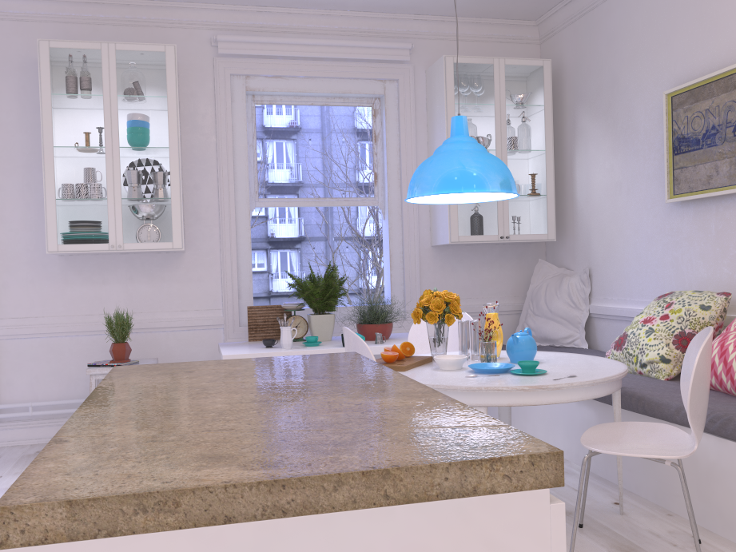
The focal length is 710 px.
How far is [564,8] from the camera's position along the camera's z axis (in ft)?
16.8

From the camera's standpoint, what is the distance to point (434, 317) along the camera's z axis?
3.28 meters

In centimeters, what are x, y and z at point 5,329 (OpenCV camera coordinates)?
(-237, 35, 461)

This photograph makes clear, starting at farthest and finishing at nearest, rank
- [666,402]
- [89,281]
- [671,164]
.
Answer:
[89,281] → [671,164] → [666,402]

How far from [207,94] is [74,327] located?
1.83 metres

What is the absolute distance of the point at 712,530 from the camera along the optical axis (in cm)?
278

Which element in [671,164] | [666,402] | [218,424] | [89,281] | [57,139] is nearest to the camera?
[218,424]

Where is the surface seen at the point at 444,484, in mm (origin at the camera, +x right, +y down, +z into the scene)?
(92, 250, 845)

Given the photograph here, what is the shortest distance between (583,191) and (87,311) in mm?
3515

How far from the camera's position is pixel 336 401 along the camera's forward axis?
4.14 feet

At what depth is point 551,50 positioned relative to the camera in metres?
5.38

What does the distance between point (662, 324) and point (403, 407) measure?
111 inches

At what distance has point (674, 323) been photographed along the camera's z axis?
3582 millimetres

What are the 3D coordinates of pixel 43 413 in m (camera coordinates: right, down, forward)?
(-2.13, 0.90, 4.62)

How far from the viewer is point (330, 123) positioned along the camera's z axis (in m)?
5.30

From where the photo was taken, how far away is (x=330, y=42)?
198 inches

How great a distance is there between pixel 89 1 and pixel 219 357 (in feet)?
8.30

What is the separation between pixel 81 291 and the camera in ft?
15.6

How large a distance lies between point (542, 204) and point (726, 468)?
107 inches

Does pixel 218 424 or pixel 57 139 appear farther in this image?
pixel 57 139

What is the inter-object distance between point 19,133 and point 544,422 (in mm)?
3805

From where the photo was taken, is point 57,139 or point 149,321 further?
point 149,321
